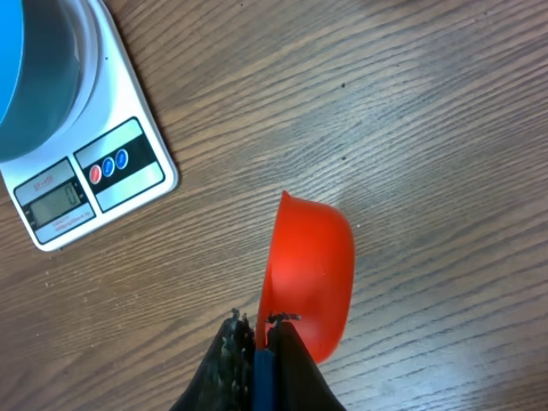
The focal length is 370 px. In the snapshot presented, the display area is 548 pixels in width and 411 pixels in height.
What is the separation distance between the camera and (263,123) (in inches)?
11.04

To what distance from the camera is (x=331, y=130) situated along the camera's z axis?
0.27 metres

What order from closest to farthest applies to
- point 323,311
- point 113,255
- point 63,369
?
point 323,311, point 113,255, point 63,369

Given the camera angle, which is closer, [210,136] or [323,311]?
[323,311]

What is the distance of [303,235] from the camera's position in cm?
12.4

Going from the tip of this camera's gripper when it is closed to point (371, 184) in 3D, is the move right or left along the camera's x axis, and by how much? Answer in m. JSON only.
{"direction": "right", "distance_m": 0.070}

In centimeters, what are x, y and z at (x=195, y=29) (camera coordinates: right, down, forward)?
(-6.2, -14.0, 29.1)

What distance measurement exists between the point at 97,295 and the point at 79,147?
0.13m

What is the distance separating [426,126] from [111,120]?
235 mm

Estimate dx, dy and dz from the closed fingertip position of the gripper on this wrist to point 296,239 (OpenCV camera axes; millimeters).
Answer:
(9, -23, 28)

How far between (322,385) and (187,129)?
264 millimetres

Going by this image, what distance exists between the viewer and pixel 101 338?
0.33 m

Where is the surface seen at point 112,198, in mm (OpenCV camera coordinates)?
(-132, -6, 301)

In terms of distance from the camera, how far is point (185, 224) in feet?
0.99

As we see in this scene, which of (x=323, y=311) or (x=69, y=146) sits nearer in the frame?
(x=323, y=311)

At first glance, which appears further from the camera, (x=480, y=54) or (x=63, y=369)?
(x=63, y=369)

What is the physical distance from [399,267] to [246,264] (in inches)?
4.45

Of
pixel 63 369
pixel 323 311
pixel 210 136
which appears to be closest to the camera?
pixel 323 311

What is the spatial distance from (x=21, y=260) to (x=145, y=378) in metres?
0.17

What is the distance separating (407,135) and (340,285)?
16.5cm

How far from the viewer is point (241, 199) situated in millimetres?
288

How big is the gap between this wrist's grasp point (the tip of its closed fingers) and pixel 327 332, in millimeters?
34

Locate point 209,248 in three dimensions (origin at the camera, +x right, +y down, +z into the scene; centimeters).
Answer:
(-5.2, 3.4, 29.7)

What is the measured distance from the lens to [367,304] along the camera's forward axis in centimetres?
26.7

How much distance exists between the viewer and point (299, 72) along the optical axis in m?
0.27

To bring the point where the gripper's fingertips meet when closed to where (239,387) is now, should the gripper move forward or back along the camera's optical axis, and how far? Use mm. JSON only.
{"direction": "back", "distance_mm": 33}

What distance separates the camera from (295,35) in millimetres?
271
